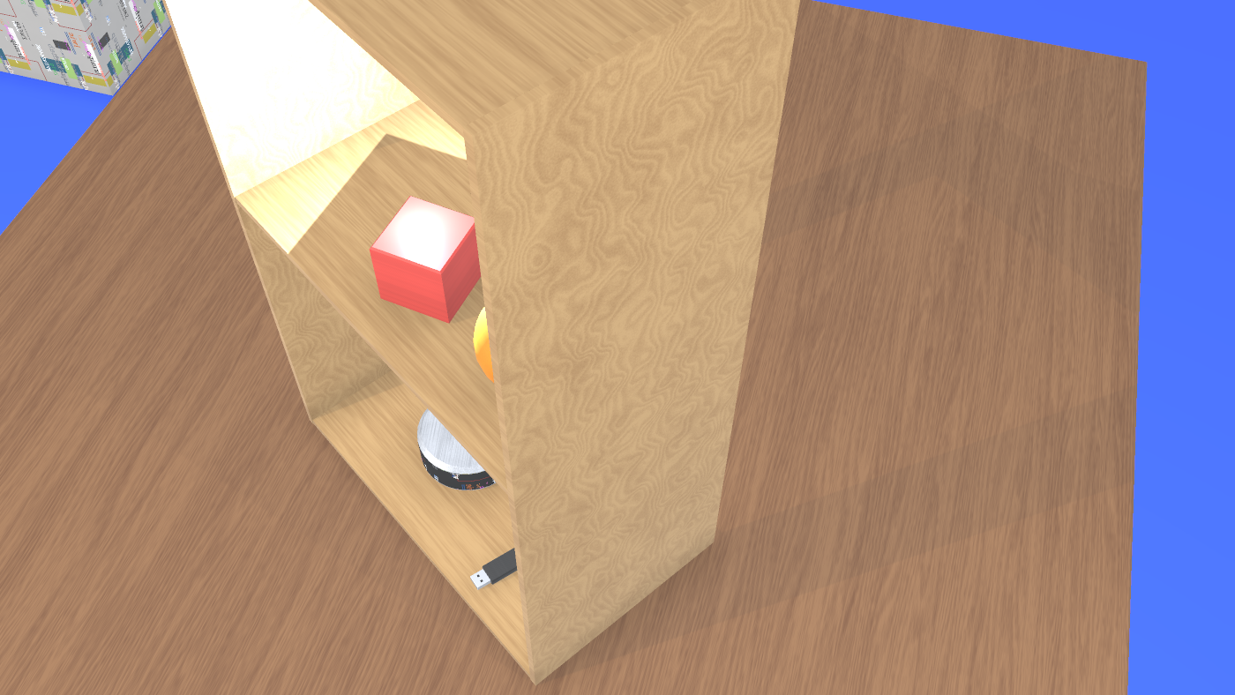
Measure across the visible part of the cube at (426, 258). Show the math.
Actual size ≈ 6.8 cm
Edges: (408, 308), (445, 207)
Size in the image = √((445 − 408)² + (308 − 207)²) = 108 px
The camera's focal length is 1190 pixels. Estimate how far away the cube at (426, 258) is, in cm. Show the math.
Distance = focal length × actual size / size in the image = 1190 × 6.8 / 108 = 74.9 cm
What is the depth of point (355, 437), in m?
1.03
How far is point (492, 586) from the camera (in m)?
0.95
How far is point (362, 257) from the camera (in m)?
0.79
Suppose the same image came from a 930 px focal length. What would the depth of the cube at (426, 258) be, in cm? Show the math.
Distance = focal length × actual size / size in the image = 930 × 6.8 / 108 = 58.6 cm
